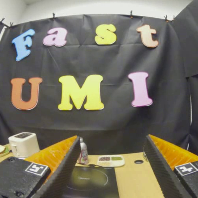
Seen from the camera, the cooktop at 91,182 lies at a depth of 42.1 cm.
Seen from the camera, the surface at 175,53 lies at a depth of 96.1 cm.
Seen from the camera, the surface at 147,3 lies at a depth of 163.6 cm.
